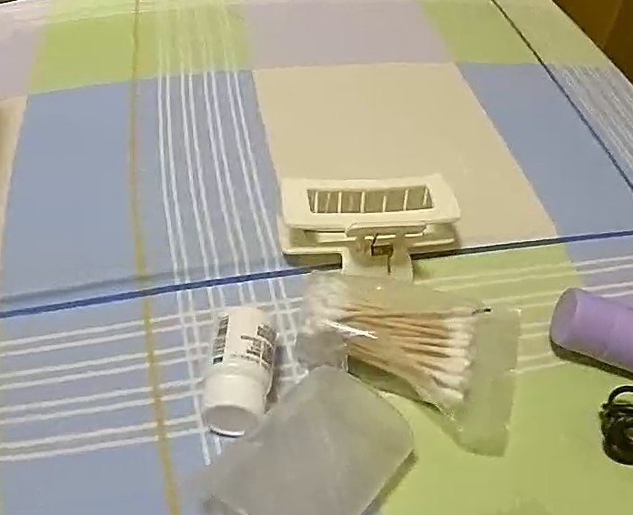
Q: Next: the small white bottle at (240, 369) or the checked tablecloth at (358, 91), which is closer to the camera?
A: The small white bottle.
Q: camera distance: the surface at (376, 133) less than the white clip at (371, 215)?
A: No.
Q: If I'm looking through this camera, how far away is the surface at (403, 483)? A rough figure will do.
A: Roughly 0.25 meters.
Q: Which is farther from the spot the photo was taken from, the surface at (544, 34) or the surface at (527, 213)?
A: The surface at (544, 34).
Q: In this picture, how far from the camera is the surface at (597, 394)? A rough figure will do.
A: Roughly 0.29 meters.
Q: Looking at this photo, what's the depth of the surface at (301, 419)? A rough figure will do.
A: Roughly 0.26 meters.
